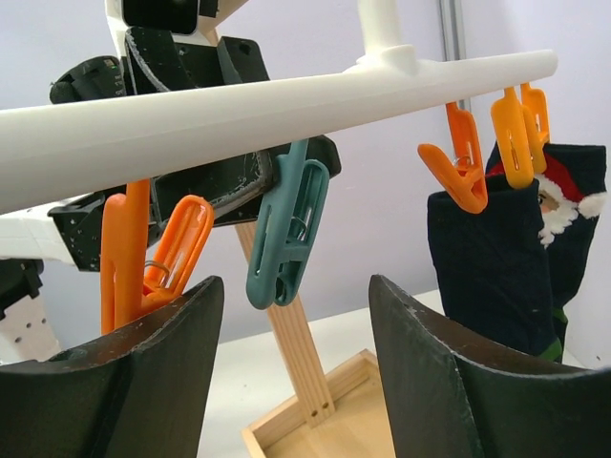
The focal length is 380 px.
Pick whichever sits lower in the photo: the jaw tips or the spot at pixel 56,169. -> The jaw tips.
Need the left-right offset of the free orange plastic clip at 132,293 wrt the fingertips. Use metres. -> Left: 0.046 m.
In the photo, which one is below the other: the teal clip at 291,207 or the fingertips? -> The fingertips.
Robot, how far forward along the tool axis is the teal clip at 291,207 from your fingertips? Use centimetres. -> 0.8 cm.
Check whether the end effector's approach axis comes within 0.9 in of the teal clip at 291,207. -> No.
